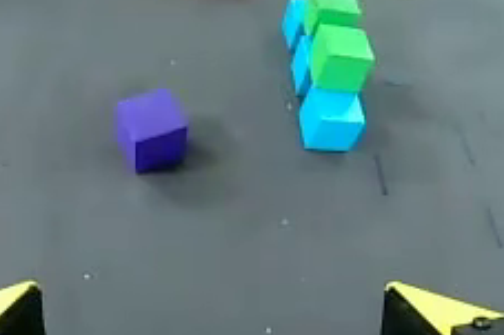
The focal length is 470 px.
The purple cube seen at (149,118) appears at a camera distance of 24.9 centimetres.
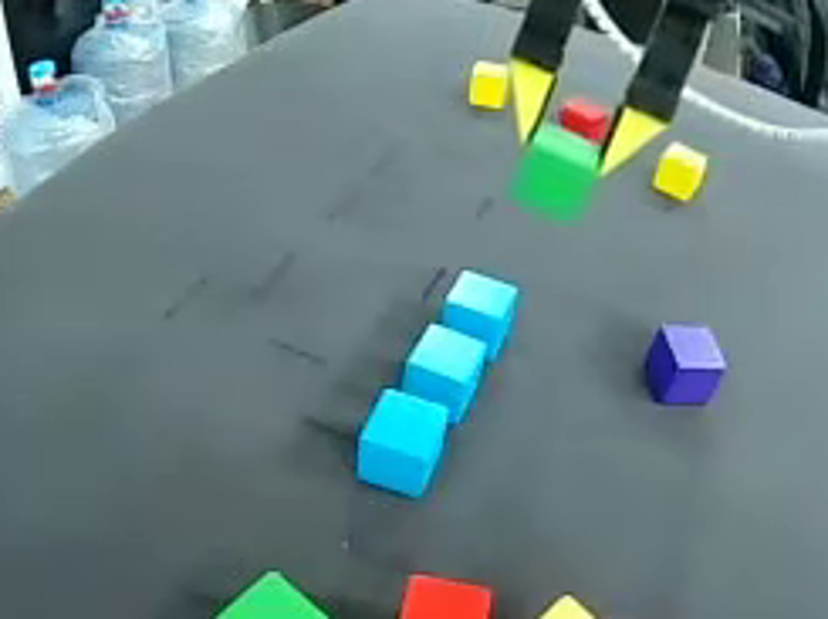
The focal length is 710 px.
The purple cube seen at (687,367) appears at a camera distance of 32.4 centimetres.
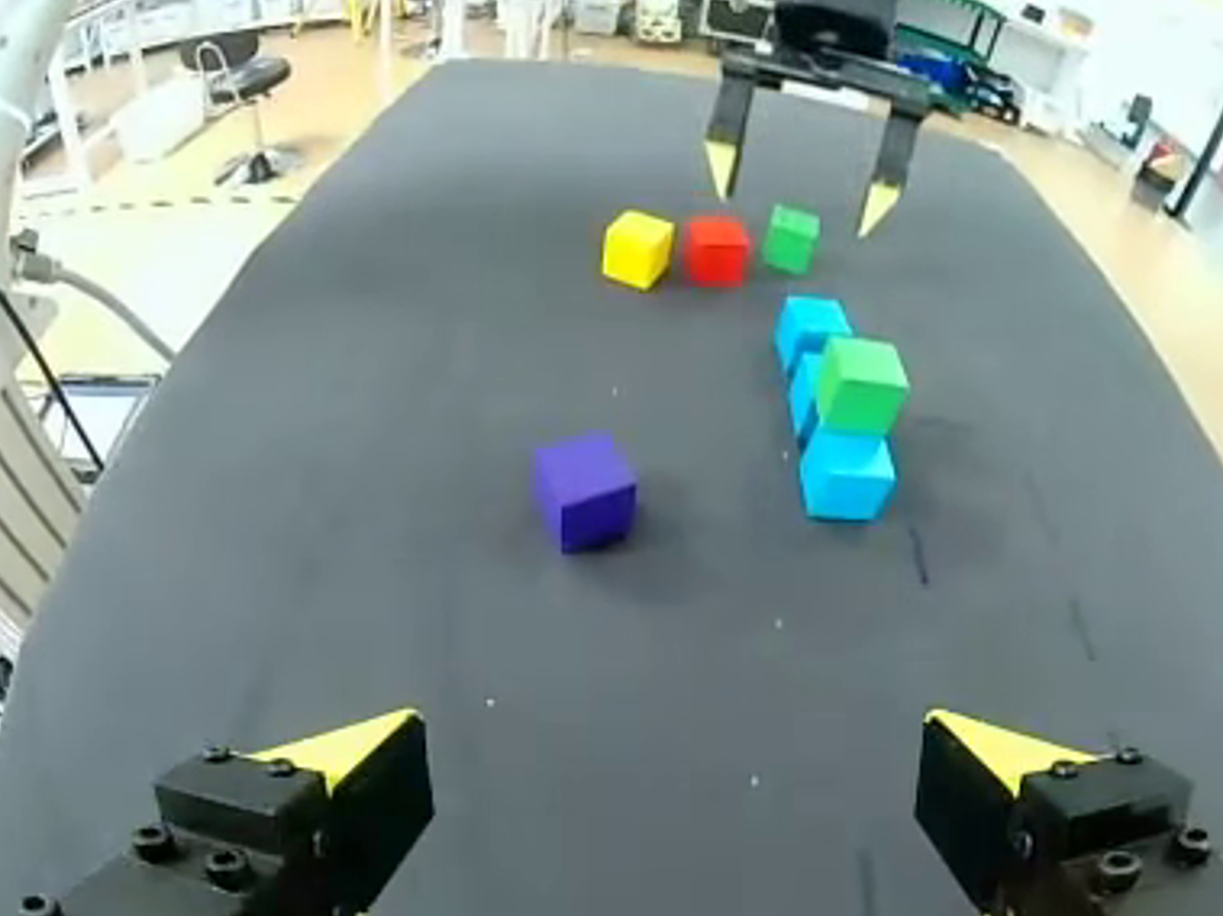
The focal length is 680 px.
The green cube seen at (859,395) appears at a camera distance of 26.9 centimetres.
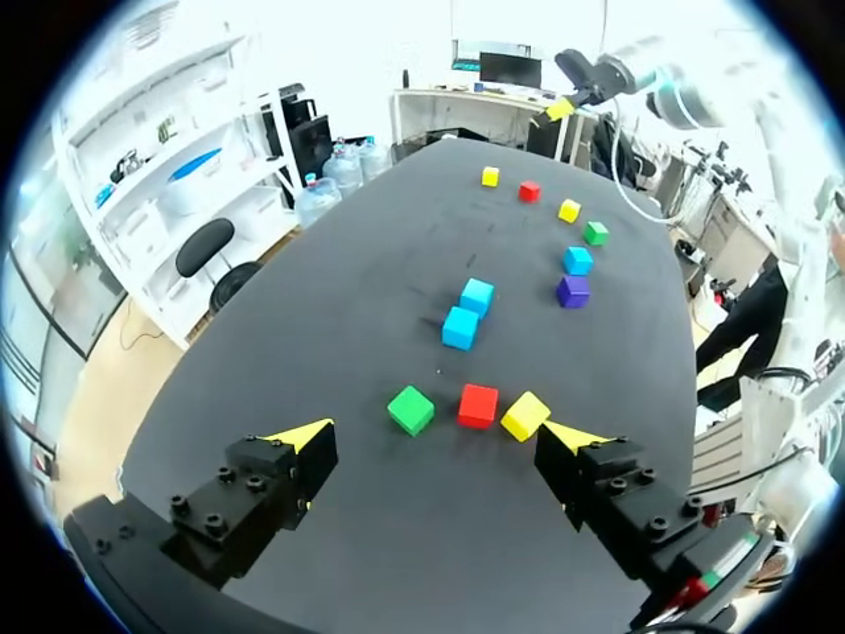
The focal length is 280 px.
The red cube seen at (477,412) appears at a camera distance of 22.8 centimetres.
